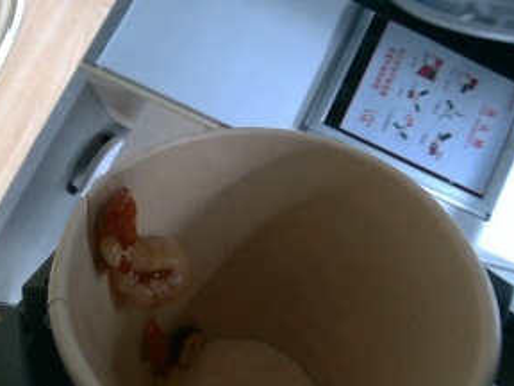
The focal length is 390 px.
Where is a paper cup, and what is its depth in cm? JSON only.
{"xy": [338, 304], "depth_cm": 11.5}
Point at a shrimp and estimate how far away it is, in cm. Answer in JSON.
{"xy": [143, 260], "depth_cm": 9.5}
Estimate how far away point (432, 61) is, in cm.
149.2
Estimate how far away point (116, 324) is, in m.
0.09
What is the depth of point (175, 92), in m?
1.53
